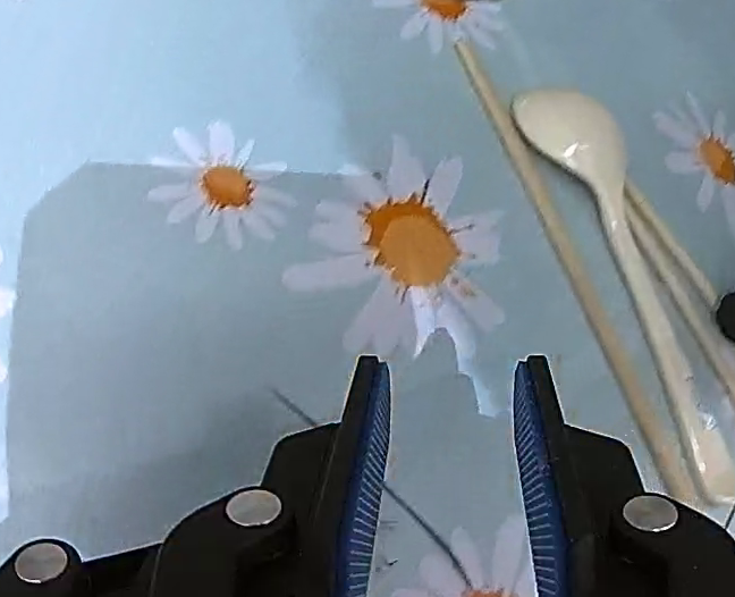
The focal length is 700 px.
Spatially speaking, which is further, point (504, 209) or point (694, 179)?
point (694, 179)

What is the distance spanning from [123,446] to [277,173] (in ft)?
0.274

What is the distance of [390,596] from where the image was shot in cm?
15.3

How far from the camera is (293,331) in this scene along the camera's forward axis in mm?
171

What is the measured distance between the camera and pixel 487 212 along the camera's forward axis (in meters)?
0.207

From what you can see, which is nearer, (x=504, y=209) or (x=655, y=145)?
(x=504, y=209)

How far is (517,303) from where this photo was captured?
0.197 meters

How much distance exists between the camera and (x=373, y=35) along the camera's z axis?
220 millimetres

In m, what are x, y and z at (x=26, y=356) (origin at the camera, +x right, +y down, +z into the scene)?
(-0.077, 0.015, 0.145)

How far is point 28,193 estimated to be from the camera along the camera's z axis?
0.158 m

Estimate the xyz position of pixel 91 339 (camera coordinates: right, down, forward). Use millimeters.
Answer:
(-63, 11, 152)

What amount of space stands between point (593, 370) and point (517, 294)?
0.032 metres

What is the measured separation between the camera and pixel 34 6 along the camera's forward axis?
0.177 meters

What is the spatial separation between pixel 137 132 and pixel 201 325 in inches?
2.18

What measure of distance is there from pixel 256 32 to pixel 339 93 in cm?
3.3

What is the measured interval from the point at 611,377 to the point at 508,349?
3.6 cm

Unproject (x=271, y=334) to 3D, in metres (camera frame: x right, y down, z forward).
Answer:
(-0.023, 0.009, 0.169)

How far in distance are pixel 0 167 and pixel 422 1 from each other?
6.13 inches

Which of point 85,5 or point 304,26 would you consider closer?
point 85,5

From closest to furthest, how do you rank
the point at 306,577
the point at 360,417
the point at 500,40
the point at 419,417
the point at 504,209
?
the point at 306,577 → the point at 360,417 → the point at 419,417 → the point at 504,209 → the point at 500,40

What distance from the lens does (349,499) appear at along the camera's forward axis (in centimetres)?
9.0

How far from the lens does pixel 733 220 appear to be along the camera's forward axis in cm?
25.0

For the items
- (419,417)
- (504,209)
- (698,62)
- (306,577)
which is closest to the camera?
(306,577)
